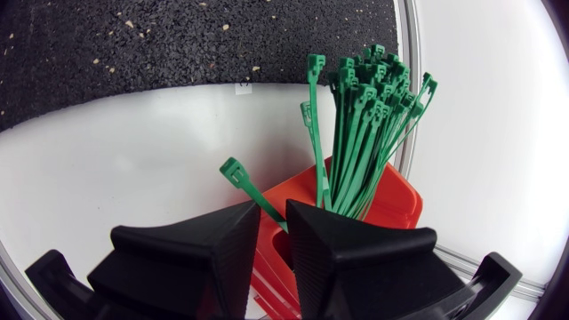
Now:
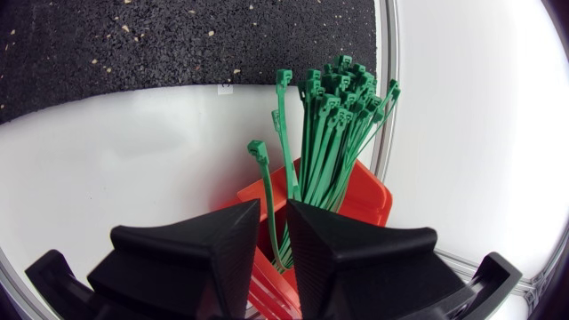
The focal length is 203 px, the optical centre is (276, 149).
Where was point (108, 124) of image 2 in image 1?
[114, 129]
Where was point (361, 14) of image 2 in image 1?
[381, 9]
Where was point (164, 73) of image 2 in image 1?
[175, 71]
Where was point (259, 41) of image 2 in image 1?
[279, 35]
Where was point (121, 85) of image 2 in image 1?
[126, 86]
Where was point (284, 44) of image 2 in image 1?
[306, 39]
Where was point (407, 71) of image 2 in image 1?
[429, 68]
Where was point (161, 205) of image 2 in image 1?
[175, 215]
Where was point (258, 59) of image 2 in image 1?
[278, 55]
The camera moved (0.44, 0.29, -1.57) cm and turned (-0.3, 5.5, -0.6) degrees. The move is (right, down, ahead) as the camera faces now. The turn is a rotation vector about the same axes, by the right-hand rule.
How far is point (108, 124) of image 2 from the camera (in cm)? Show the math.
Same point in image 1: (114, 129)
Lens distortion: too large to triangulate
Depth by eye: about 10.2 cm
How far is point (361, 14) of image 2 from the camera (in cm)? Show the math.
Same point in image 1: (381, 9)
Lens distortion: too large to triangulate
Depth by eye: about 26.5 cm
